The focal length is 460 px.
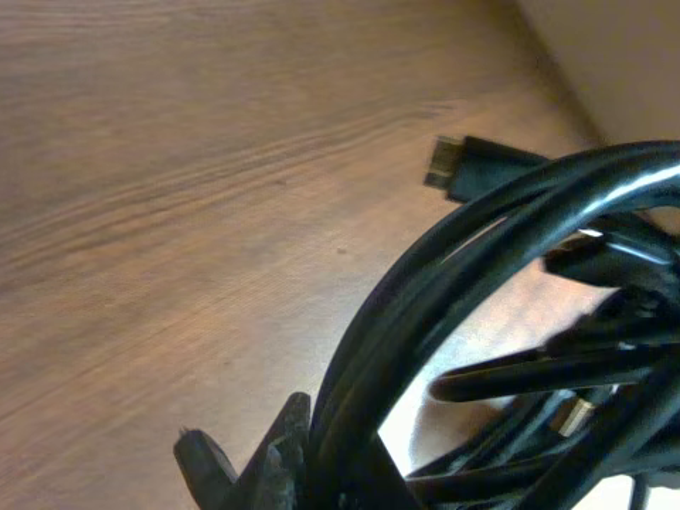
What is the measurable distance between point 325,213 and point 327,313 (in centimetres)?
9.4

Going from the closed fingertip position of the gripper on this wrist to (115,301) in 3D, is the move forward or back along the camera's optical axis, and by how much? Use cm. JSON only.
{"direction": "forward", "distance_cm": 20.7}

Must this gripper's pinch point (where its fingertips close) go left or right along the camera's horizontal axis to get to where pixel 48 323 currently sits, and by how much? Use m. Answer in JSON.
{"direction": "left", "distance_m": 0.176}

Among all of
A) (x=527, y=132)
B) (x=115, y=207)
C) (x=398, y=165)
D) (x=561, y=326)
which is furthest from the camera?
(x=527, y=132)

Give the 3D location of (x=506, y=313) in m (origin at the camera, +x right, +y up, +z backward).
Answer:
(0.186, -0.066, -0.518)

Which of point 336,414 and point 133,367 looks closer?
point 336,414

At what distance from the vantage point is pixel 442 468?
1.276ft

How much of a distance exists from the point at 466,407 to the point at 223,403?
0.781 ft

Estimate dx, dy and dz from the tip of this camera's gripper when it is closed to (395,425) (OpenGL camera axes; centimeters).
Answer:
(5.0, -11.0, -29.3)

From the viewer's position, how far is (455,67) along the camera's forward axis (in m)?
0.64

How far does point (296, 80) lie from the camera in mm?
462

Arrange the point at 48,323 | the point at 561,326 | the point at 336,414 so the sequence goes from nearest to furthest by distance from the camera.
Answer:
the point at 336,414
the point at 48,323
the point at 561,326

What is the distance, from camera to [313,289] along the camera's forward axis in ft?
1.27

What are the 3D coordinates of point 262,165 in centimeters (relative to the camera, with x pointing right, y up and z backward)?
(-6.8, 7.9, -40.3)

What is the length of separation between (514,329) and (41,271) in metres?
0.45

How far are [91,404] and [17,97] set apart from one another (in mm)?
215

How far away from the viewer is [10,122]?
0.30m

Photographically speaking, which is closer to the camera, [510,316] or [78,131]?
[78,131]

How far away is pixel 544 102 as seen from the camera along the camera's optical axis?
75.0 centimetres

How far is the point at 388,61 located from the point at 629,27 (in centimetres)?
46.5

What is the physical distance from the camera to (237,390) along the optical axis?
0.33m

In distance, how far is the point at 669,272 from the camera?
0.360ft

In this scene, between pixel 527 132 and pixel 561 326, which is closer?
pixel 561 326

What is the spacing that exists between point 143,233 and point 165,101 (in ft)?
0.39

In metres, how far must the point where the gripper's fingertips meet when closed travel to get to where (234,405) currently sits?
0.25

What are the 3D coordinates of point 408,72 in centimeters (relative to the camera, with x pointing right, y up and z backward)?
(8.5, 22.5, -57.1)

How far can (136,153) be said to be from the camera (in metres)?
0.34
